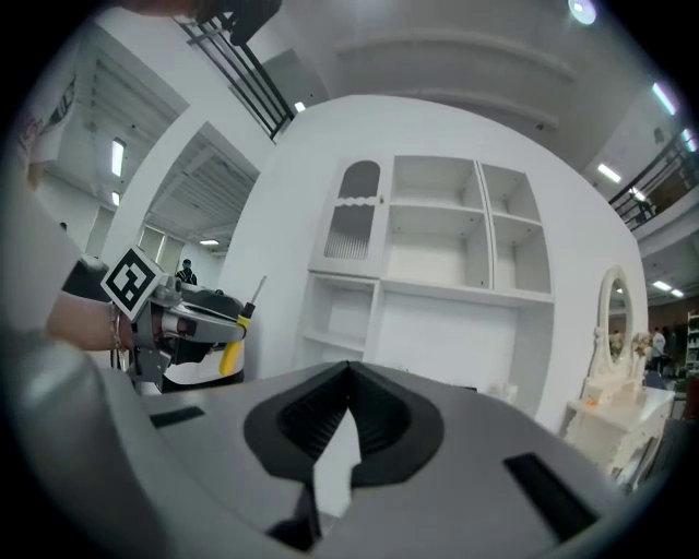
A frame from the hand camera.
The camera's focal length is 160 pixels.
Input: What's the distance between the screwdriver at pixel (234, 352) and the spot at (474, 388), in cm? If something is missing from the image, reply 'null'.
Output: It's about 91.5 cm.
